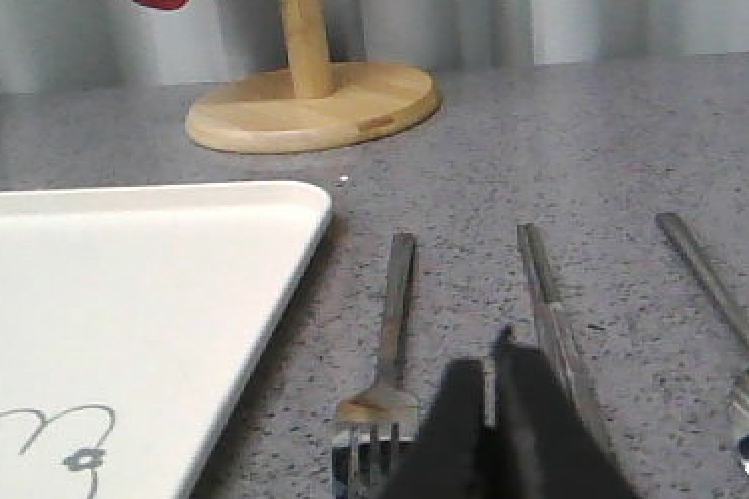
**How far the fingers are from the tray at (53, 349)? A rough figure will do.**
The gap is 282 mm.

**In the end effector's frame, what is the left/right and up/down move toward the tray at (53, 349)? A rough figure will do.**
The gripper should go 154 mm left and 116 mm down.

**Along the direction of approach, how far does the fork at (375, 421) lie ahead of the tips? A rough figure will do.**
Around 122 mm forward.

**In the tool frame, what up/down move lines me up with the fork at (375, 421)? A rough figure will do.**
You'd move 86 mm down.

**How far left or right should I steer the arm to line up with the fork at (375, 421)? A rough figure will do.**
Just about 31 mm left.

